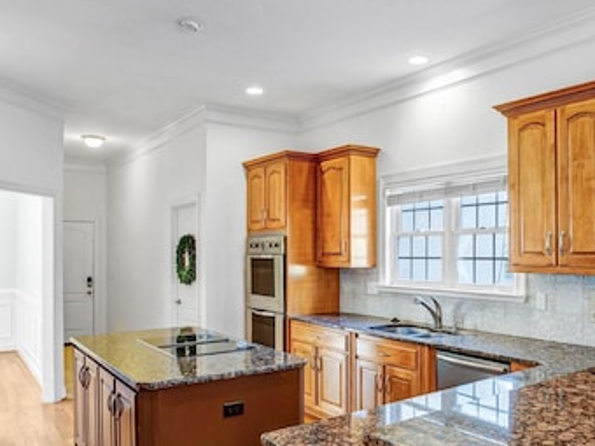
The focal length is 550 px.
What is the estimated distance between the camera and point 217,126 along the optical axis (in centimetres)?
542

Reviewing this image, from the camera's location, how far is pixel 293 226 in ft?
15.9

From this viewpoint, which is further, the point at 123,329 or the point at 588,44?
the point at 123,329

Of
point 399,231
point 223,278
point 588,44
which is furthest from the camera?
point 223,278

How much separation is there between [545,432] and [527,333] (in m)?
2.44

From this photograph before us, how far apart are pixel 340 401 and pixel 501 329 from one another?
4.55 feet

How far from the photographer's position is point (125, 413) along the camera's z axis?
8.86 ft

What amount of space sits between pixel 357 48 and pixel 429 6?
0.76 meters

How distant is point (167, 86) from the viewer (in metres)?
4.86

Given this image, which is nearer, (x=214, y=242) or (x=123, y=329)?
(x=214, y=242)

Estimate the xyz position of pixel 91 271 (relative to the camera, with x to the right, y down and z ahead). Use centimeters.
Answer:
(-305, 76, 848)

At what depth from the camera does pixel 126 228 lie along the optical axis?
25.6ft

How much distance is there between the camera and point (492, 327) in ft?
11.9

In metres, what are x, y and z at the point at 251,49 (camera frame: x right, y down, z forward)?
(-0.31, -1.20, 3.93)

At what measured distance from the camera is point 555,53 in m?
3.33

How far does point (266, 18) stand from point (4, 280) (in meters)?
6.47

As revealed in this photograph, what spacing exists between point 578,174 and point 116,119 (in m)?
4.82

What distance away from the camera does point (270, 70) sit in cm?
435

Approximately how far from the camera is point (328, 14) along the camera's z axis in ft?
10.9

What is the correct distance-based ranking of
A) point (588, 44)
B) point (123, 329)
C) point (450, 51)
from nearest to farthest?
point (588, 44), point (450, 51), point (123, 329)

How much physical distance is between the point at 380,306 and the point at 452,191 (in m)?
1.21

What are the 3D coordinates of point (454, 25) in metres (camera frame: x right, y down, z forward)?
(0.98, -1.22, 3.39)

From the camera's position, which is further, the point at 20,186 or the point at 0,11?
the point at 20,186
